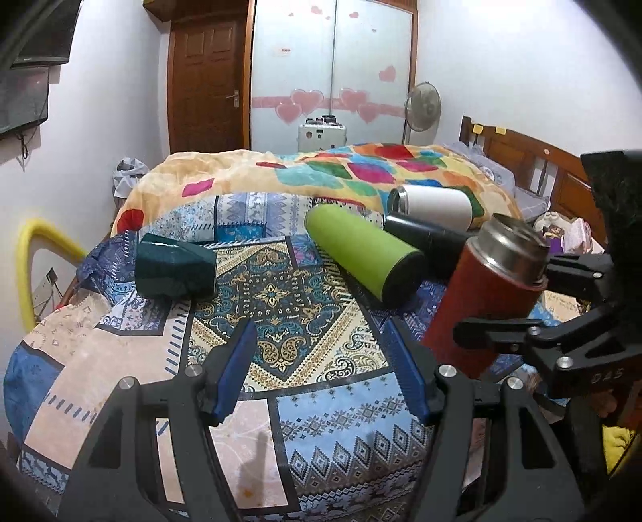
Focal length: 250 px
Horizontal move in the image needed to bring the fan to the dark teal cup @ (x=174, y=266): left.
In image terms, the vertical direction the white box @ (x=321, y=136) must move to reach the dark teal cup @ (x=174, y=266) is down.
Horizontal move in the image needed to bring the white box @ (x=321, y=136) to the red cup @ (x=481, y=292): right.
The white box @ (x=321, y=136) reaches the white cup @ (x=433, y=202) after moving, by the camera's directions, 17.8 centimetres right, 79.4 centimetres down and 128.1 centimetres back.
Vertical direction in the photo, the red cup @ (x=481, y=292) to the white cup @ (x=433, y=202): up.
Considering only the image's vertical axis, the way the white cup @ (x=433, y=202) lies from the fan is down.
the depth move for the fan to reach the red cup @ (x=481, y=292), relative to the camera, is closer
